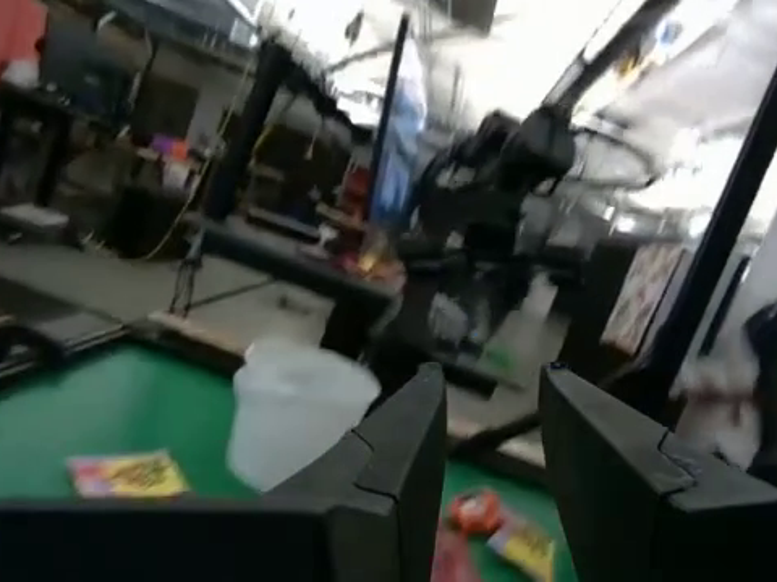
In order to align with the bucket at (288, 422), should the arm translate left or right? left
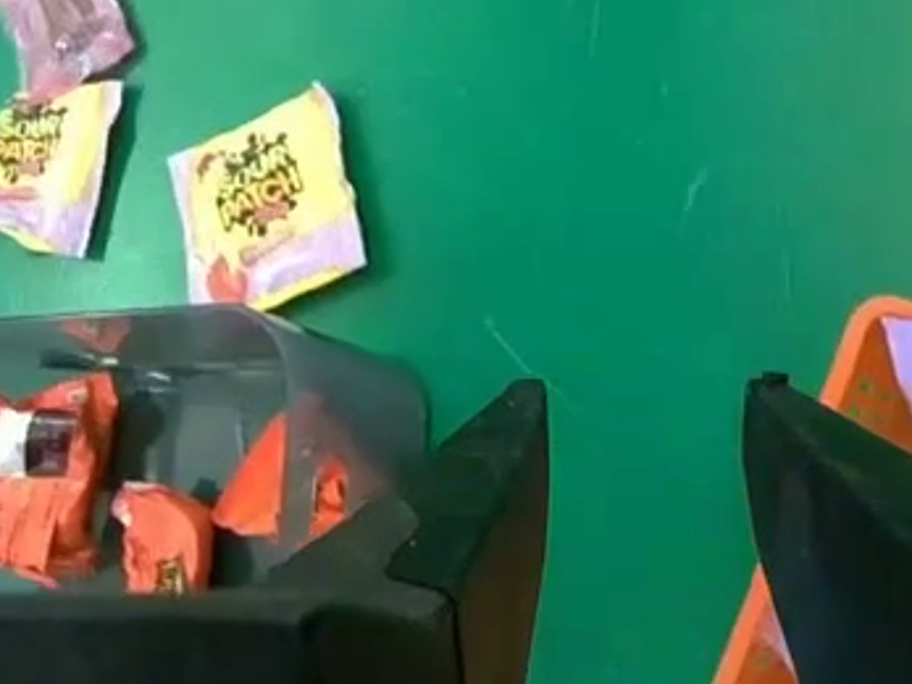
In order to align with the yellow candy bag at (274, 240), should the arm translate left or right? left
